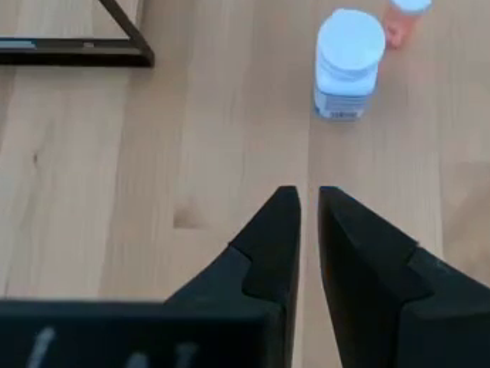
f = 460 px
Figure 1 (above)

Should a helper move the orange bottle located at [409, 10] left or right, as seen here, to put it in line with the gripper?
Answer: left
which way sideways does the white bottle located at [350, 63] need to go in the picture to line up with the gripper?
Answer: left
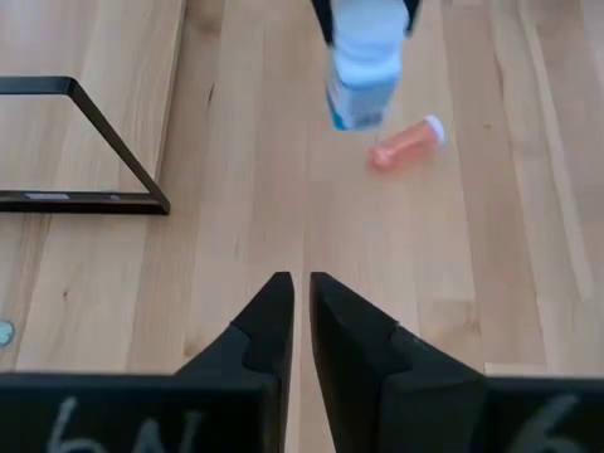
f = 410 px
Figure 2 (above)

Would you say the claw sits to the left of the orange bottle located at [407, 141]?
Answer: yes
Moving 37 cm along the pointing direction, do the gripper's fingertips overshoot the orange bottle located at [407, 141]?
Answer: yes
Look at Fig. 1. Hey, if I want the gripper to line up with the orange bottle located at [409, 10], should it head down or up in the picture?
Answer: up
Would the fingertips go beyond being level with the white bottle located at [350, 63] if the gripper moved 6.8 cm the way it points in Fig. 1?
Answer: no
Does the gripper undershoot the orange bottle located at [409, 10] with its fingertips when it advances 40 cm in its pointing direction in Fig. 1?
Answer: no
